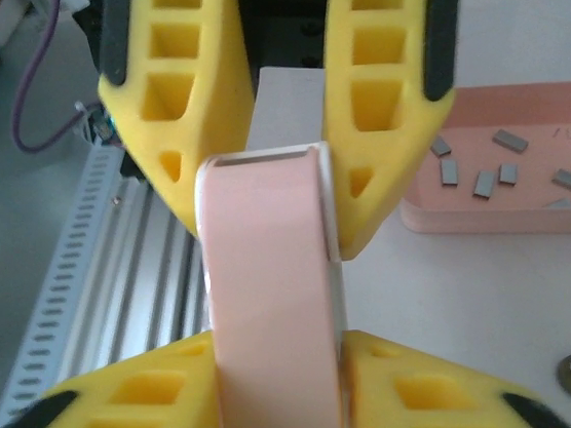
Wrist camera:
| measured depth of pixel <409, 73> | 8.0cm |
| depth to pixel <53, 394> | 6.3cm |
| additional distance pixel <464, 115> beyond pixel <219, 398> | 29.8cm |
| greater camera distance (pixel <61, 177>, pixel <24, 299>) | pixel <61, 177> |
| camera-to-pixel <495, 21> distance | 47.1cm |
